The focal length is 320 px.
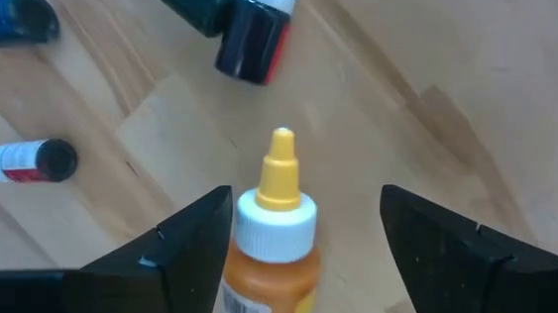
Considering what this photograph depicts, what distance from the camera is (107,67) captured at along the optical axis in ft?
0.400

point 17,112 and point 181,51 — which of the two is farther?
point 17,112

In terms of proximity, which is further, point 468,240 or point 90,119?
point 90,119

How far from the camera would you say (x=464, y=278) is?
66mm

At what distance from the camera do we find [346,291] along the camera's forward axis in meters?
0.119

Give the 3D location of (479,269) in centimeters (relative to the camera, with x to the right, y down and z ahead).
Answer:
(3.9, 2.2, 6.1)

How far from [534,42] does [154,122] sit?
12.4 centimetres

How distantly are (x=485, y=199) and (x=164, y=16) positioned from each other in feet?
0.392

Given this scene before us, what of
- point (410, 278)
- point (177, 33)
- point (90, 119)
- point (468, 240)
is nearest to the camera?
point (468, 240)

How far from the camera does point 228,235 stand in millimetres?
100

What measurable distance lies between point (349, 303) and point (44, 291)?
0.108 m

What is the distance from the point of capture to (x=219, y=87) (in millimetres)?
112

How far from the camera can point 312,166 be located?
109 mm

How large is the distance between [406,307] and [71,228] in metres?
0.152

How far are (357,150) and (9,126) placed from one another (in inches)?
5.95

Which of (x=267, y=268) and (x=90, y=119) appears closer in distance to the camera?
(x=267, y=268)

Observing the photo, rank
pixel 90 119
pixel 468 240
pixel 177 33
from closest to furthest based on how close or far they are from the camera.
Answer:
pixel 468 240
pixel 177 33
pixel 90 119

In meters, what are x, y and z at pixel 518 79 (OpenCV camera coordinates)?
(0.066, -0.021, 0.087)

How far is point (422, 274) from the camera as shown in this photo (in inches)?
3.20

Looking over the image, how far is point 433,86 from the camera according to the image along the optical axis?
0.092 meters

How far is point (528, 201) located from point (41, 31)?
0.573 ft

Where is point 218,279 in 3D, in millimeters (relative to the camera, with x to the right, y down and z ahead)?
(-17, 34, 90)

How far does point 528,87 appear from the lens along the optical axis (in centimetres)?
8.7
